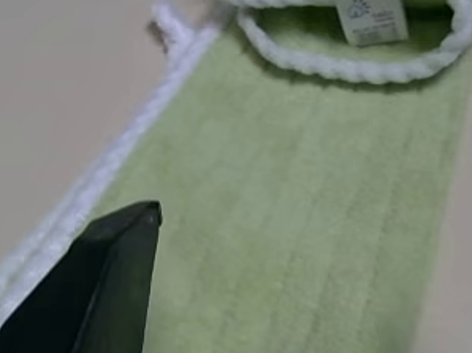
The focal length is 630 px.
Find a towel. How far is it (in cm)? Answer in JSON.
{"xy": [300, 182], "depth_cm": 23.4}
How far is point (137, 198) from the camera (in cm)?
23.5
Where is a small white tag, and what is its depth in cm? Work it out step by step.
Location: (369, 13)
Opposite edges: (341, 21), (402, 11)
Apparent size = √((402 − 341)² + (21 − 11)²) = 62 px
True size ≈ 2.6 cm
Distance from the camera = focal length × true size ÷ apparent size = 630 × 2.6 ÷ 62 = 26.4 cm
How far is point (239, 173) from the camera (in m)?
0.24
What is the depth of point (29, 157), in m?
0.26
